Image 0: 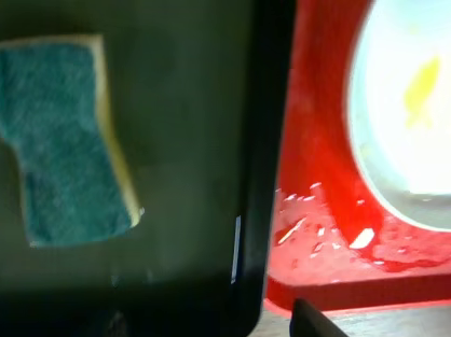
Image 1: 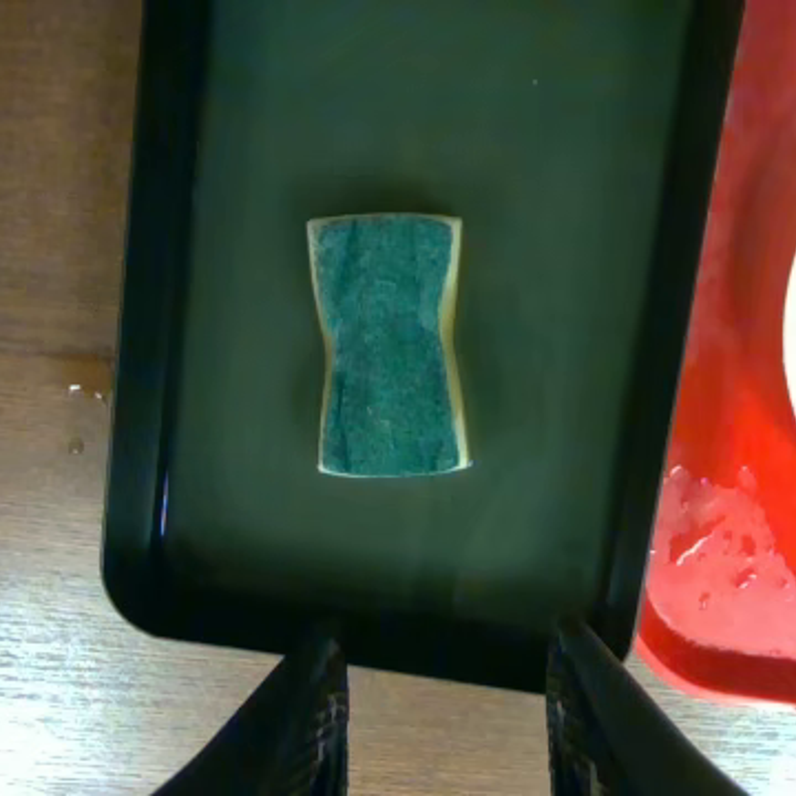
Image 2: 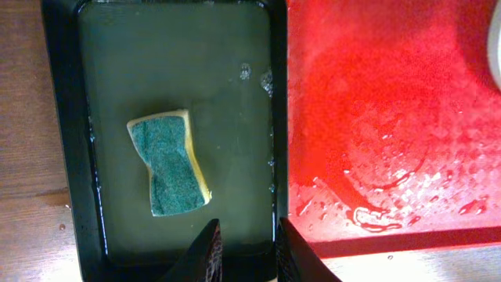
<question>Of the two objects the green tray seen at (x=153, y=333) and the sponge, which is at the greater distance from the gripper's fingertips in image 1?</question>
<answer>the green tray</answer>
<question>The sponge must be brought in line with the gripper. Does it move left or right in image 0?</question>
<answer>right</answer>
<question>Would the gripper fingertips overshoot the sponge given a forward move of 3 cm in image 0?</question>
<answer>nope</answer>
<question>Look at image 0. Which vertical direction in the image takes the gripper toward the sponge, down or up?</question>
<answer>up</answer>
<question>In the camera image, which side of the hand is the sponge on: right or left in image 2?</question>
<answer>left</answer>
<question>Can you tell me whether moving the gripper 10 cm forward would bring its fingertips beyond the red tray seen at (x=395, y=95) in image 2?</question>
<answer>nope</answer>
